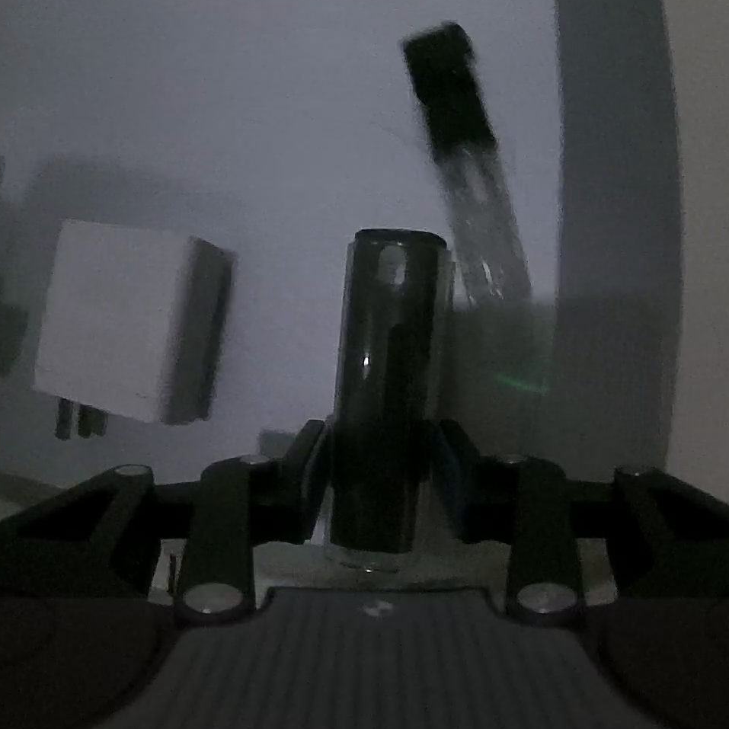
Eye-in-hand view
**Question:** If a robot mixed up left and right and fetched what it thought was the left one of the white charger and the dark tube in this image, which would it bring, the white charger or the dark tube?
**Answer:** the dark tube

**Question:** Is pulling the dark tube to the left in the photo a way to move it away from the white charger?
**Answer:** no

